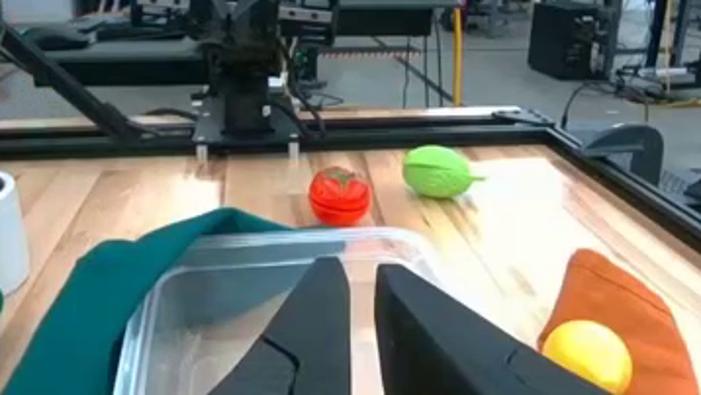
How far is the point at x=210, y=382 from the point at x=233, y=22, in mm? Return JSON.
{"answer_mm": 299}
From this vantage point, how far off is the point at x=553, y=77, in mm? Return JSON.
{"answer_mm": 4367}
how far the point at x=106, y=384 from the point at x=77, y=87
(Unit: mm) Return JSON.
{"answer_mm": 550}
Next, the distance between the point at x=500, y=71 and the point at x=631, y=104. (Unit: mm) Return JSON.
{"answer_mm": 867}
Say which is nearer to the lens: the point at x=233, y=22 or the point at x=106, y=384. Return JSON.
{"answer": "point at x=106, y=384"}
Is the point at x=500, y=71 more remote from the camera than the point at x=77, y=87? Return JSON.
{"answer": true}
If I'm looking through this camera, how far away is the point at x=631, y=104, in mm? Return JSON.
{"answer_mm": 3883}
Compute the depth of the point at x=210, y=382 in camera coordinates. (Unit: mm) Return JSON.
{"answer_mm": 366}
